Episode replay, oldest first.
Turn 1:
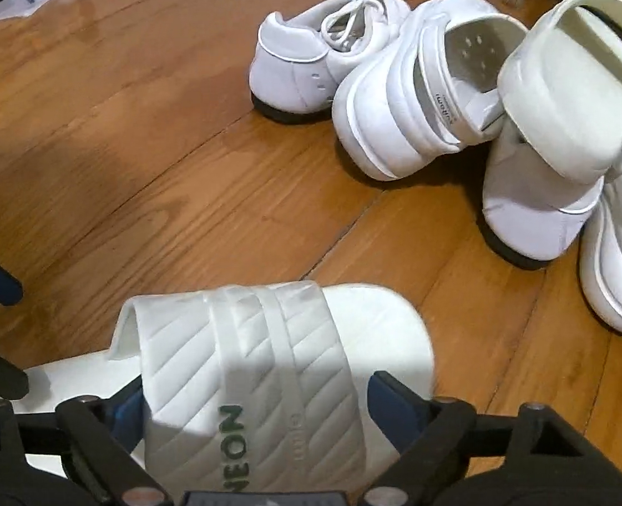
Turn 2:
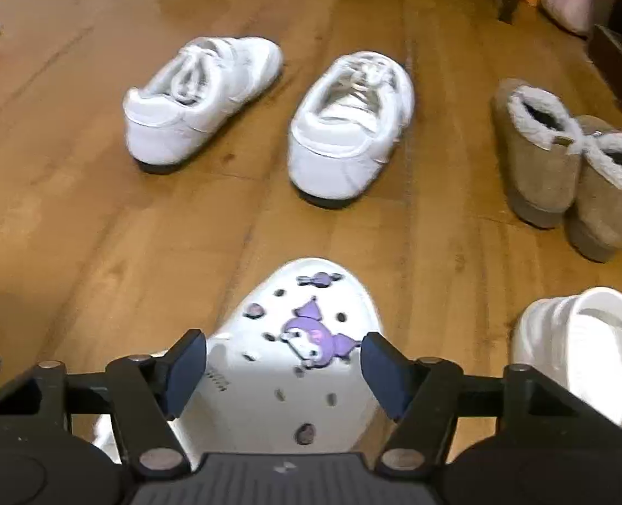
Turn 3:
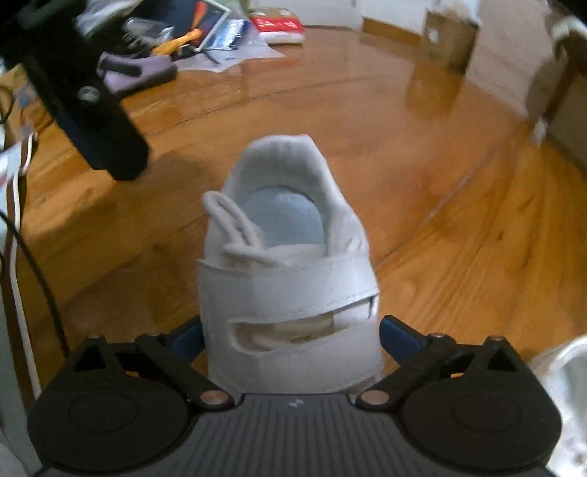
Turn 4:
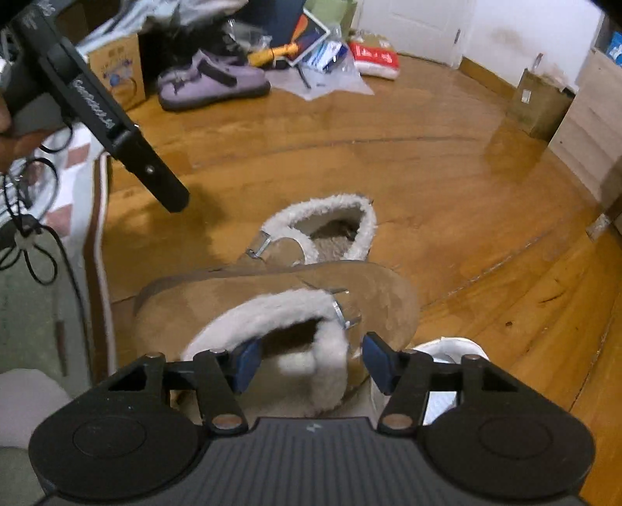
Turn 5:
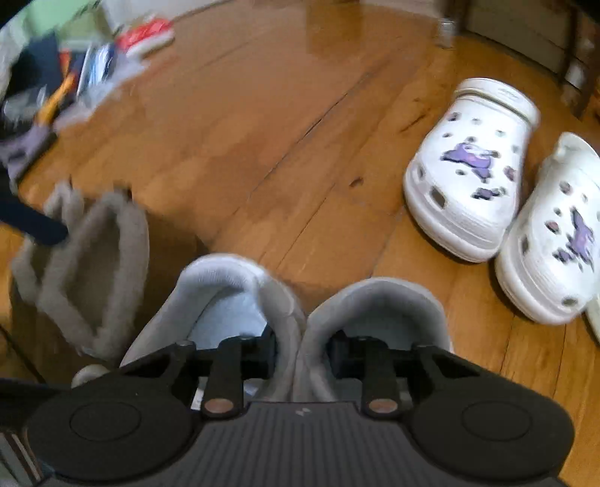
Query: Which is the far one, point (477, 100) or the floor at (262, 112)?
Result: The floor at (262, 112)
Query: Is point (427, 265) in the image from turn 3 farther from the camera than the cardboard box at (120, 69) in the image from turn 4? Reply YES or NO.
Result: NO
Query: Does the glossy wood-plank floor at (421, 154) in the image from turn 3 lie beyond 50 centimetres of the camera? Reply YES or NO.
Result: NO
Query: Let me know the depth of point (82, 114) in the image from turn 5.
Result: 44.3 centimetres
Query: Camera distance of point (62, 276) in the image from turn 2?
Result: 32.5 centimetres
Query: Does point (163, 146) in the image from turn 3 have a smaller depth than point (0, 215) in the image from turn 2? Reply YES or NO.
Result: YES
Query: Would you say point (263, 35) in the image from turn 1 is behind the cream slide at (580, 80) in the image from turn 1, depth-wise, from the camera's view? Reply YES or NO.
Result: YES
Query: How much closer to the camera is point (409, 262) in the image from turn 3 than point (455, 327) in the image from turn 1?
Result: 3.7 centimetres
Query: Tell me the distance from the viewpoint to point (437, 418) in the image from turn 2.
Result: 6.9 centimetres
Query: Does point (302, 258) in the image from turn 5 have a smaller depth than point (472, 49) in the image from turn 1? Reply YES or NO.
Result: YES
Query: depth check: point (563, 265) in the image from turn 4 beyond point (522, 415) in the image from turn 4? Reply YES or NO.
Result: YES
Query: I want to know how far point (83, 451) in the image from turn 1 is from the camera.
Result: 6.2 centimetres
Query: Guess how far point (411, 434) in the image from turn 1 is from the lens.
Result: 10.5 centimetres
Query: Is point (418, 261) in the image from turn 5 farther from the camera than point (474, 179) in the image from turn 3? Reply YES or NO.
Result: NO
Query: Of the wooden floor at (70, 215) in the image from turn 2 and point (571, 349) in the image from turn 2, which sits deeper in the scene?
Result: The wooden floor at (70, 215) in the image from turn 2
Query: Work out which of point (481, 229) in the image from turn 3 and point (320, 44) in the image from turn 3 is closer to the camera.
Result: Point (481, 229) in the image from turn 3
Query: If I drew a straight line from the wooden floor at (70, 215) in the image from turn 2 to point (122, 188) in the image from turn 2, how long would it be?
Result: 6.1 centimetres
